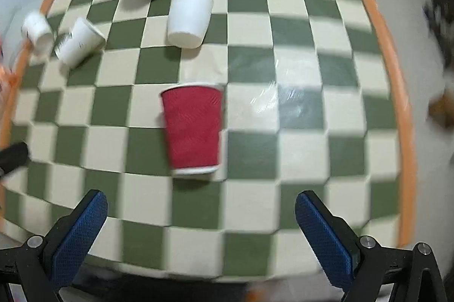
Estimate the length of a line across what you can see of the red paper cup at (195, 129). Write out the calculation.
Physical span ≈ 11.1 cm
Endpoints: (190, 83), (201, 173)
Span in the image = sqrt((201 - 190)^2 + (173 - 83)^2) = 91 px
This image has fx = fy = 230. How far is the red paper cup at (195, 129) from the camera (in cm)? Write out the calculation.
Distance from the camera = focal length * physical span / span in the image = 230 * 11.1 / 91 = 28.1 cm
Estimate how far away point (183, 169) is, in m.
0.279
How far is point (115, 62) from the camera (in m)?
0.367
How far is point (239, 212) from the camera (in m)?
0.287
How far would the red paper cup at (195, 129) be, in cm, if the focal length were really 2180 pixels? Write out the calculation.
Distance from the camera = focal length * physical span / span in the image = 2180 * 11.1 / 91 = 265.9 cm
